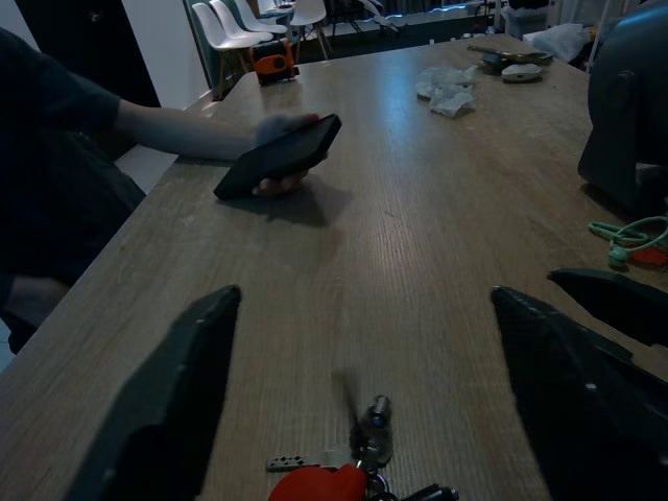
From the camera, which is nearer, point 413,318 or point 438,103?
point 413,318

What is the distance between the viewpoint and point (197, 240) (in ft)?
1.36

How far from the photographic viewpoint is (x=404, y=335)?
0.906 feet

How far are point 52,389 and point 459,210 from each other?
350 millimetres

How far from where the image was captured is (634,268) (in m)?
0.30

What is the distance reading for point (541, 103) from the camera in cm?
57.6

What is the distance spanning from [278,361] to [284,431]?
1.98 inches

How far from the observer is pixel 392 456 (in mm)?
213

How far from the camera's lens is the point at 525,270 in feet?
1.02

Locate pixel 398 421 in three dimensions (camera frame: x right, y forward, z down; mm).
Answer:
(34, 228, 91)

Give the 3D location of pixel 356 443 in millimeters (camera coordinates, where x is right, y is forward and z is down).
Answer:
(11, 220, 99)

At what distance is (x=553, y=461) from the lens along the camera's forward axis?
0.08 metres

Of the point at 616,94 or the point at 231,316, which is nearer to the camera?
the point at 231,316

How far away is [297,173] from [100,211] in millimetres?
457

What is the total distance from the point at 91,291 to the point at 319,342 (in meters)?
0.22

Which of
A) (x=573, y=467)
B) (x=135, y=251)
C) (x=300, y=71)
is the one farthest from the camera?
(x=300, y=71)

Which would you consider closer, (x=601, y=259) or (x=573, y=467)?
(x=573, y=467)

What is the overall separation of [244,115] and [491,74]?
0.44 metres

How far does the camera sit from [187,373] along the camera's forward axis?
0.240 ft

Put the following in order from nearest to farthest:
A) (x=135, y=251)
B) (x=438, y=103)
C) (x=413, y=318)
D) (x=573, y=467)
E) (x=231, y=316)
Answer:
(x=573, y=467)
(x=231, y=316)
(x=413, y=318)
(x=135, y=251)
(x=438, y=103)

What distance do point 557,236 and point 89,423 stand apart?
36.0 centimetres

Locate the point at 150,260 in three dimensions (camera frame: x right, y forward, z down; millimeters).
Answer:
(-175, 395, 5)

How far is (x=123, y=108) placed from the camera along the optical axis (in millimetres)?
597
